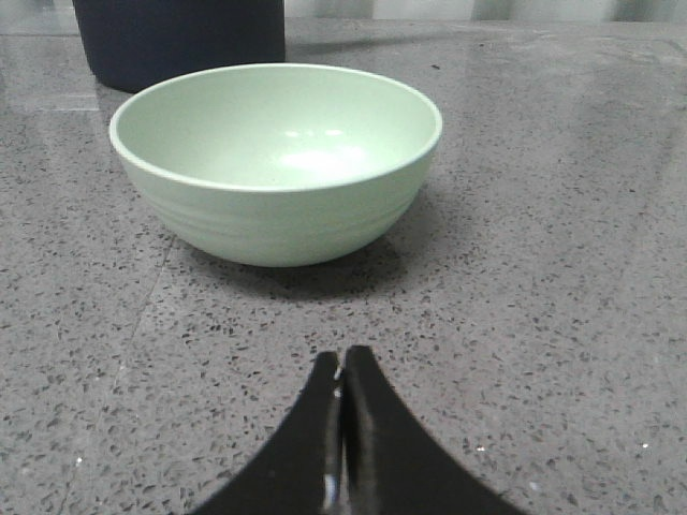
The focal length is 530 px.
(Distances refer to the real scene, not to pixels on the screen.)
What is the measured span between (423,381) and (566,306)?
0.073 meters

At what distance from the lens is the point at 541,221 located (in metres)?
0.264

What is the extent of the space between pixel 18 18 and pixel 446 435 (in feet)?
2.031

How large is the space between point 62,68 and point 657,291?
0.465 meters

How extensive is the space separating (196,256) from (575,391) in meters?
0.159

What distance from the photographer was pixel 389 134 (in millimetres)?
262

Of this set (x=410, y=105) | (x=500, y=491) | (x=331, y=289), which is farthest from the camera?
(x=410, y=105)

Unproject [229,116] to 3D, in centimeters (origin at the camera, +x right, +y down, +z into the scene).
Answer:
(-5.8, -6.7, 27.5)

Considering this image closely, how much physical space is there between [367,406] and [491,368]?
0.356 feet

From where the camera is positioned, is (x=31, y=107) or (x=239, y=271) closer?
(x=239, y=271)

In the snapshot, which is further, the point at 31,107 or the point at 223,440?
the point at 31,107

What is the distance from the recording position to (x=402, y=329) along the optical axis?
0.649 feet

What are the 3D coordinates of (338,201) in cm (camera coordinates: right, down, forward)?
(0.0, -1.5, 17.9)

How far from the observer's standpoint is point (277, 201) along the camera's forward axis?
0.567 feet

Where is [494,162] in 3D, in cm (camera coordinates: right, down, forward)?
(9.3, -5.0, 31.9)

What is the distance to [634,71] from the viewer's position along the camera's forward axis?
0.480 m

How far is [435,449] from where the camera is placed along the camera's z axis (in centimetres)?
7.5

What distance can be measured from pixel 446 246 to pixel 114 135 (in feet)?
0.483

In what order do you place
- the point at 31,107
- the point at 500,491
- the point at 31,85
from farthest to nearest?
the point at 31,85 > the point at 31,107 > the point at 500,491

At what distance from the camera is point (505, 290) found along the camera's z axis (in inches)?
8.61

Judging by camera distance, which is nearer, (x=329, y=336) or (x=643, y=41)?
(x=329, y=336)

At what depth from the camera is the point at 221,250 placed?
0.199 m

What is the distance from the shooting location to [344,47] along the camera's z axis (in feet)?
1.737
